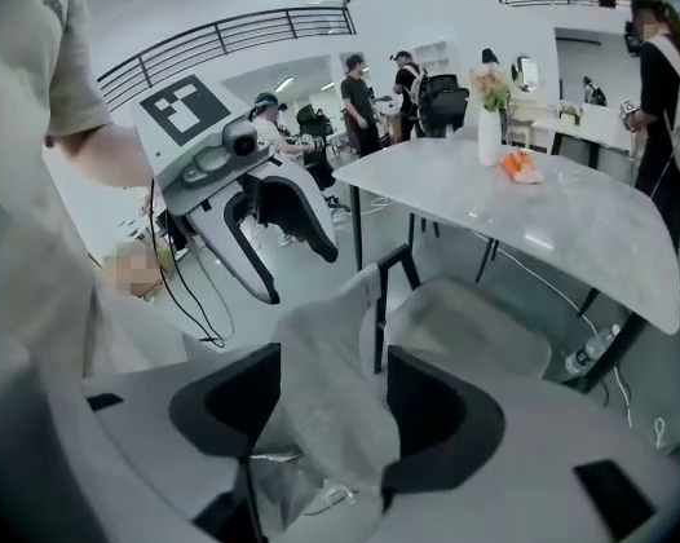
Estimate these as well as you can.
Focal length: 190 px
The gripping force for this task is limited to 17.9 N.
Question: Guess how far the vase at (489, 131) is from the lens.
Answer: ~42.3 cm

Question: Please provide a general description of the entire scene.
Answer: The photo shows a bright indoor room with pale walls, where several people are standing or seated in the background. A light-coloured table with flowers and an orange item on it stands beside a chair. Gripper jaws appear in the foreground, and another gripper device bearing a black-and-white marker is visible on the left.

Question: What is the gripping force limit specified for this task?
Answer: 17.9 N

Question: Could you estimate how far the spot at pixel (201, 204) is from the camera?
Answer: ~13.6 cm

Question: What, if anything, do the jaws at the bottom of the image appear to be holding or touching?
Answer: Possibly a grey cloth.

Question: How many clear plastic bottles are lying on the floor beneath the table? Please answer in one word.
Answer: One

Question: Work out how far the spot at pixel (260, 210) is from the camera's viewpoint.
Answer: ~19.2 cm

